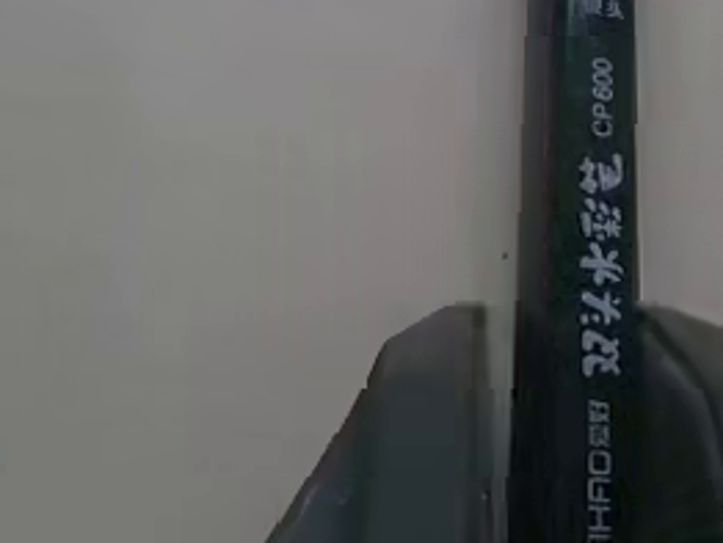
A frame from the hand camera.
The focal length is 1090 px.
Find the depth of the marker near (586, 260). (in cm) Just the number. 9.8
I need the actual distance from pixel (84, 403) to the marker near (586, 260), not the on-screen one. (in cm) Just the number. 4.8
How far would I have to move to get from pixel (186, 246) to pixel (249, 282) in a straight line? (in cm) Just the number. 0.7
